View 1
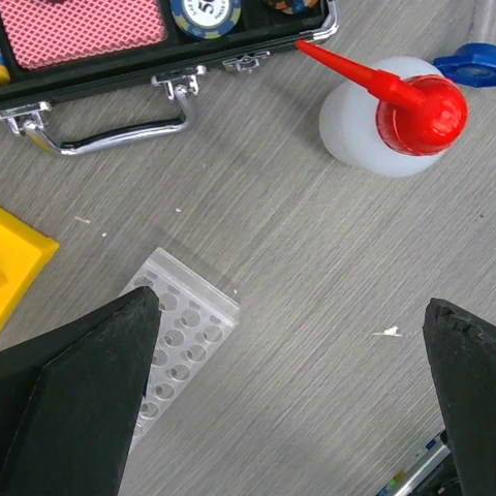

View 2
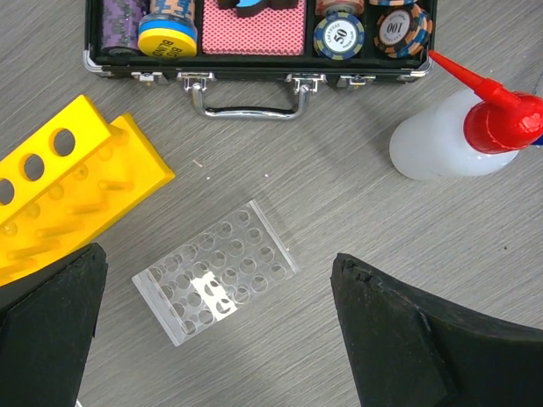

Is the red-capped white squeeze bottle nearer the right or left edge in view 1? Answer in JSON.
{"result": "right"}

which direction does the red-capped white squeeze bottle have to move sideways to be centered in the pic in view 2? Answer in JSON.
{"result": "left"}

